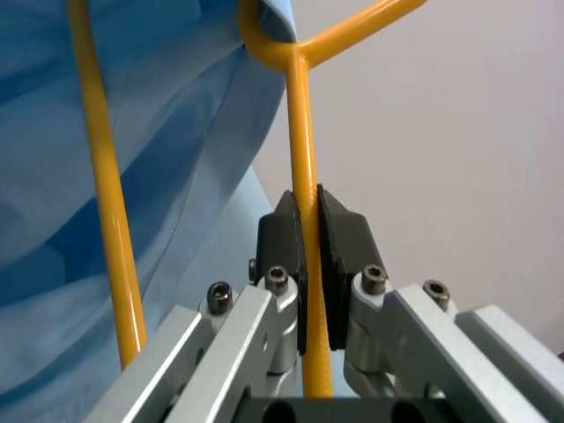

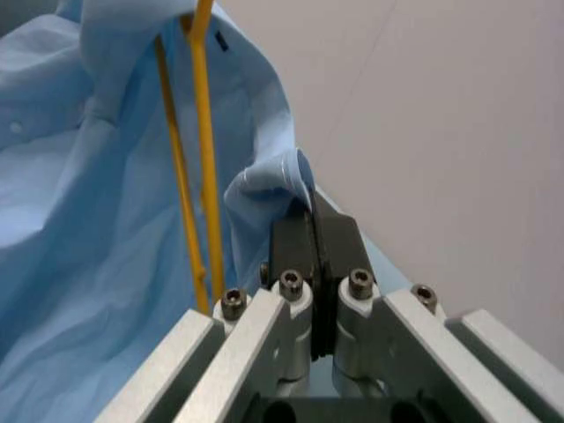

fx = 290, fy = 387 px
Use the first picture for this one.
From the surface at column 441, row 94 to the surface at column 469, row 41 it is 8.2 centimeters.
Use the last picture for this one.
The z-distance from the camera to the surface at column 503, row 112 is 47.7 centimeters.
